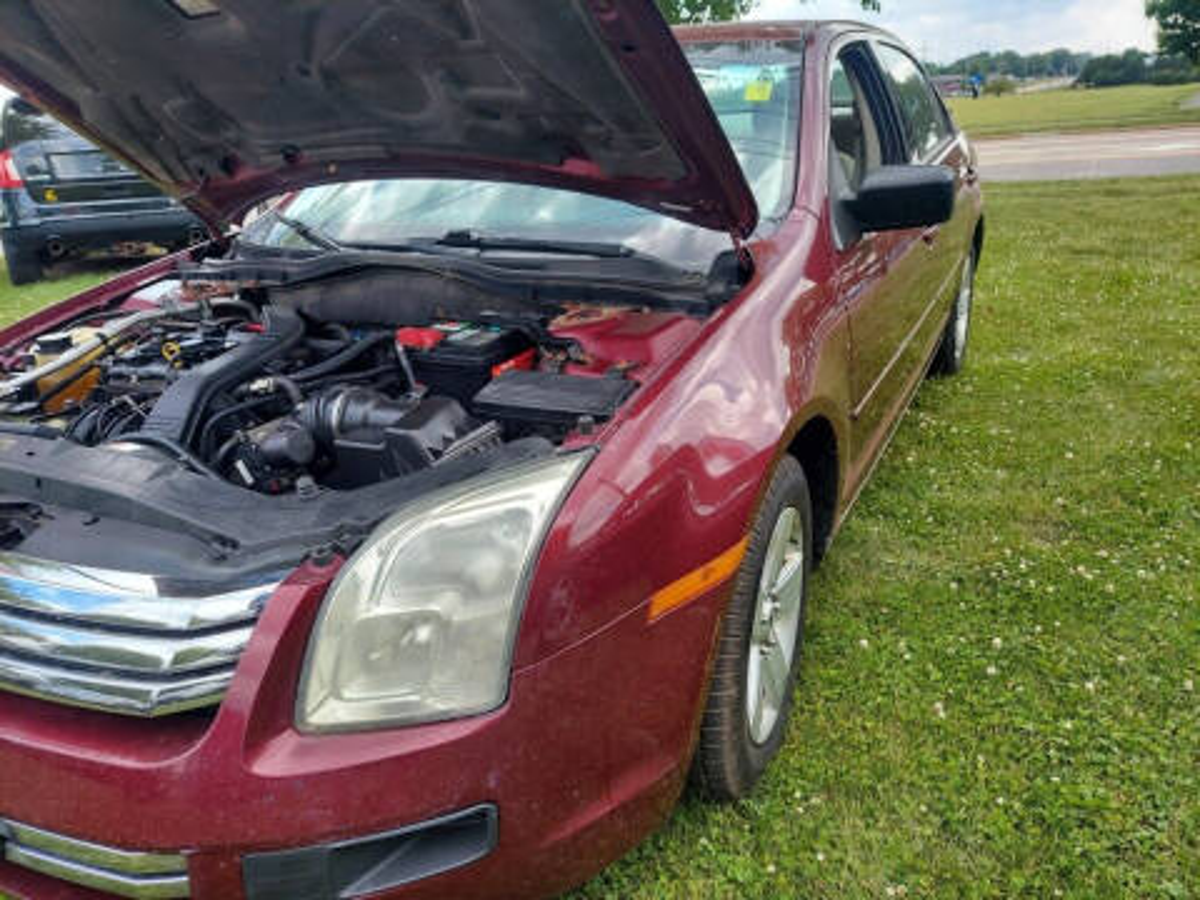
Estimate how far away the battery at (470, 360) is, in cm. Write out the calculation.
Opposite edges: (431, 394), (508, 327)
True span ≈ 23.1 cm
Span in pixels = sqrt((508 - 431)^2 + (394 - 327)^2) = 102 px
Focal length ≈ 970 px
Depth = focal length * true span / span in pixels = 970 * 23.1 / 102 = 219.7 cm
